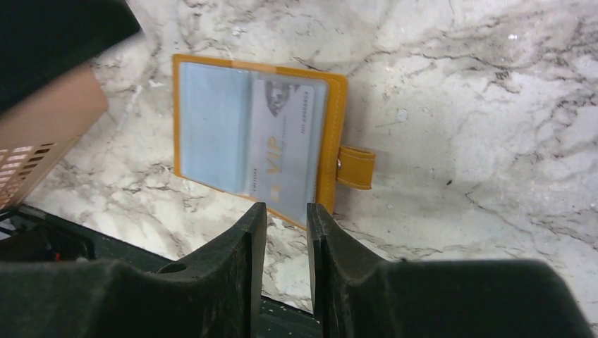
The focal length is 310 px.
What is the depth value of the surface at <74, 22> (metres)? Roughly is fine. I'd say 0.10 m.
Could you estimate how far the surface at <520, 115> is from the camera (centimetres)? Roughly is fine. Its depth is about 15 cm.
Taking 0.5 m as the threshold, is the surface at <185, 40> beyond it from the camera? no
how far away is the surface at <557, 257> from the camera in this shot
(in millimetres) Roughly 162 mm from the viewpoint.
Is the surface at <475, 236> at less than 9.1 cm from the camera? no
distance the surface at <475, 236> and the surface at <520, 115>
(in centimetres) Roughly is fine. My estimate is 7 cm.
